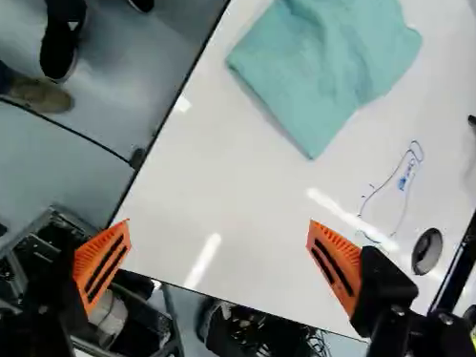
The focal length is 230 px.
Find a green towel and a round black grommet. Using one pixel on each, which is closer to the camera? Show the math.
Green towel: at (330, 38), depth ~ 23.6 cm
Round black grommet: at (426, 250), depth ~ 39.1 cm
Depths: 23.6 < 39.1
Closer: green towel
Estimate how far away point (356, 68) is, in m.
0.258
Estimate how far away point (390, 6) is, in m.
0.275
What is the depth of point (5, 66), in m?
0.673
